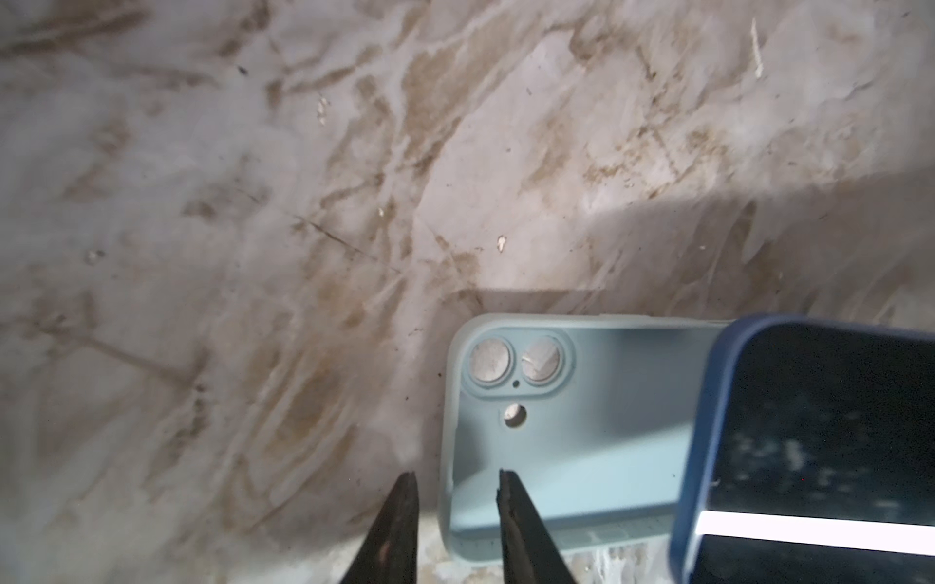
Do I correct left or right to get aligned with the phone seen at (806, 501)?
right

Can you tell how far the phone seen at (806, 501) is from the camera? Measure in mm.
76 mm

